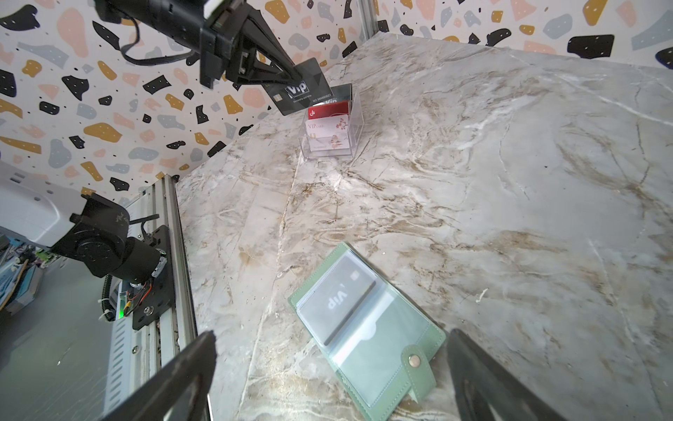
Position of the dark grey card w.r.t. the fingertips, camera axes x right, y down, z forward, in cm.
(-3.8, -19.1, 21.6)

